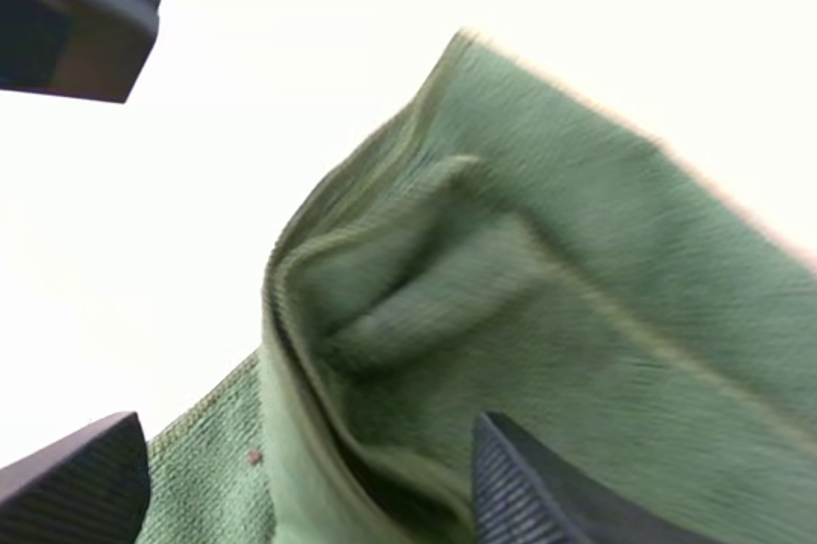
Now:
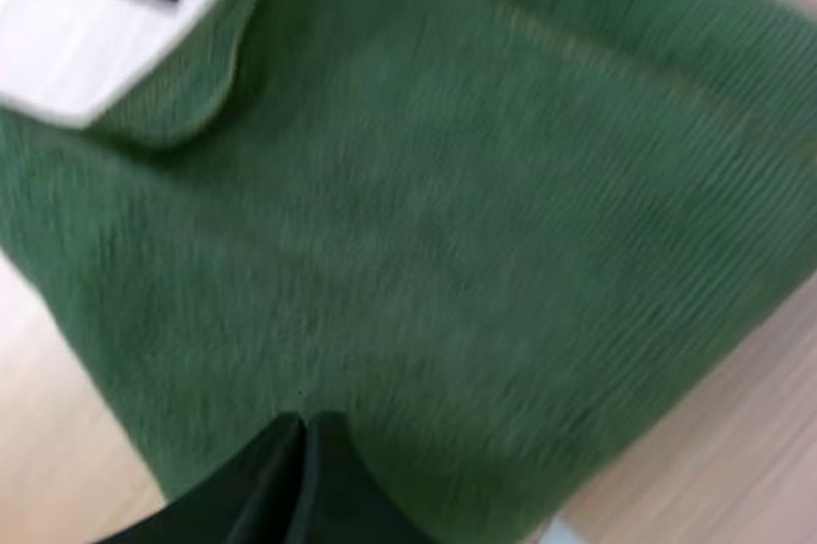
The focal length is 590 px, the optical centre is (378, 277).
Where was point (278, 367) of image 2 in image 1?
out of view
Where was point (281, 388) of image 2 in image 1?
out of view
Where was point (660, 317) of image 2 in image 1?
out of view
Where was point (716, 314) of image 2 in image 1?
out of view
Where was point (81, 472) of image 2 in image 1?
out of view
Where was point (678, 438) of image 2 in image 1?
out of view
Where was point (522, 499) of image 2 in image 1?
out of view
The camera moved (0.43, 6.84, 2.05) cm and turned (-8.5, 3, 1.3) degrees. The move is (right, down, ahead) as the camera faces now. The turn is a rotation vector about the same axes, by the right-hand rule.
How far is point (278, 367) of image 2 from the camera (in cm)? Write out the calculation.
Match in image 1: out of view, so can't triangulate
Depth: about 13.9 cm
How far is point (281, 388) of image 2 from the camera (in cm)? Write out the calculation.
Match in image 1: out of view, so can't triangulate
Depth: about 13.8 cm
